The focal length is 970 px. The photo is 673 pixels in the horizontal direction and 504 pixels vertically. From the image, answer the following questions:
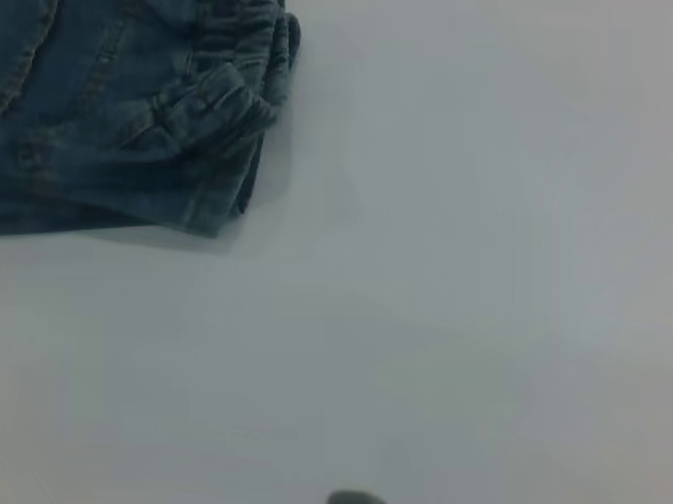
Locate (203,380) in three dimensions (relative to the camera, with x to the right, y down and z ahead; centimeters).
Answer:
(-6.3, 6.1, 45.5)

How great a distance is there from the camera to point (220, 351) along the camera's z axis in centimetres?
46.4

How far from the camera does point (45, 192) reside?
47.1 cm

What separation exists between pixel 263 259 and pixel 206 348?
0.060 m

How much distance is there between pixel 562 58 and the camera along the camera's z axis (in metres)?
0.603

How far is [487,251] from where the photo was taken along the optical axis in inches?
20.29

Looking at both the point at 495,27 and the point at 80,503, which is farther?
the point at 495,27

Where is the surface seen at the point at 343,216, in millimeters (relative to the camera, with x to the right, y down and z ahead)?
(4, -19, 520)

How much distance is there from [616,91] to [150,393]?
32.7 cm

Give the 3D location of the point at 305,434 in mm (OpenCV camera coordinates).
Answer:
(-14, 85, 446)

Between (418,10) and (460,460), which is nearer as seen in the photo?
(460,460)

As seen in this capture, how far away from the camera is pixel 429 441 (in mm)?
450

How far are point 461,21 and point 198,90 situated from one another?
0.748ft

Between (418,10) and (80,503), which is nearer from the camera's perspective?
(80,503)

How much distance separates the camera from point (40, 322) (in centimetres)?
46.4

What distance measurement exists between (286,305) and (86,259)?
0.345ft

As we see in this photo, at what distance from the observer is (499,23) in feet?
2.030

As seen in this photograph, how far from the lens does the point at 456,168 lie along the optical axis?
548 millimetres

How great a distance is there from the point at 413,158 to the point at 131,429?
222mm

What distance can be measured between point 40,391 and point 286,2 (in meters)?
0.297

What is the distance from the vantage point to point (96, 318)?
0.469 metres
